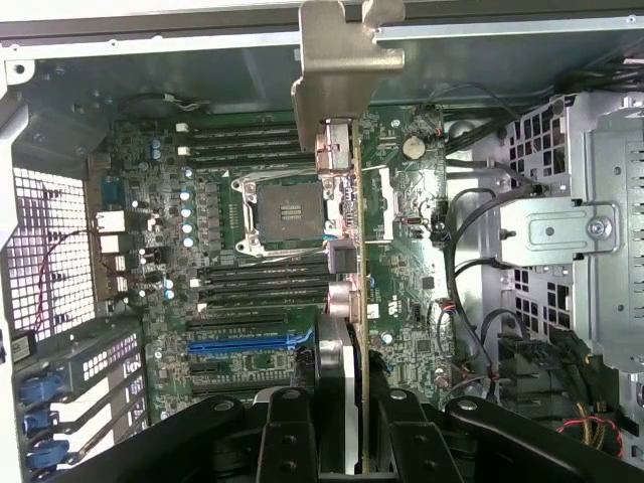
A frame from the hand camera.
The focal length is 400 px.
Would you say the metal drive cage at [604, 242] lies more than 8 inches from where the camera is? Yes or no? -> Yes.
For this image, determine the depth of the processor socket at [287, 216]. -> 355 millimetres.
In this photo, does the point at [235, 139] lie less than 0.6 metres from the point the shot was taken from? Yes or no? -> Yes.
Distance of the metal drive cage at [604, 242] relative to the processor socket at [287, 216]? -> 247 millimetres.
